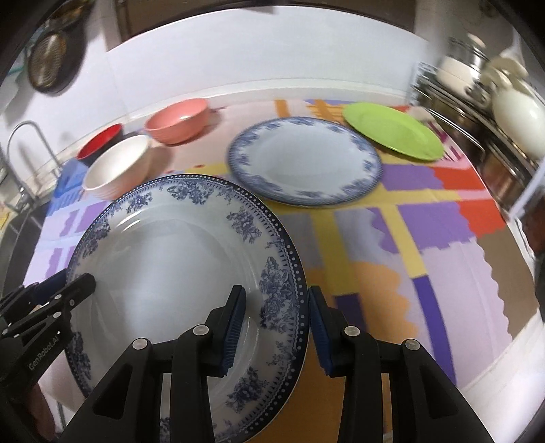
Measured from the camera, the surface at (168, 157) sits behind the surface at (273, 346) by 19.6cm.
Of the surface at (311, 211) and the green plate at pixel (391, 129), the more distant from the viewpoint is the green plate at pixel (391, 129).
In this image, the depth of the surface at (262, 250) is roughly 12.8cm.
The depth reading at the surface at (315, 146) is 28.7cm.
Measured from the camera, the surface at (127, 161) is 27.1cm away.
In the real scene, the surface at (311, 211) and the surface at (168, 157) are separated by 25.0cm, point to point.
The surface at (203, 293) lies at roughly 12.8cm from the camera.
